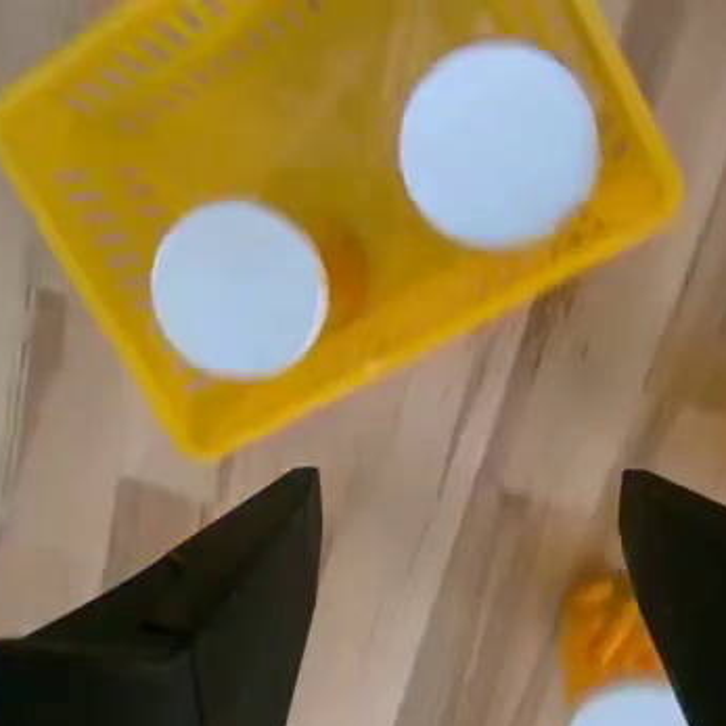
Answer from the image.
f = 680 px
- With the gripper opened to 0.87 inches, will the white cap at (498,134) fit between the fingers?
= No.
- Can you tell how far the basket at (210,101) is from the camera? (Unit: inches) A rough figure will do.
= 9
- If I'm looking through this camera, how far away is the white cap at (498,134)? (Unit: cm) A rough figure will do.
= 15
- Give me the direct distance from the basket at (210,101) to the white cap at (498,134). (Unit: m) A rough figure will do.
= 0.12
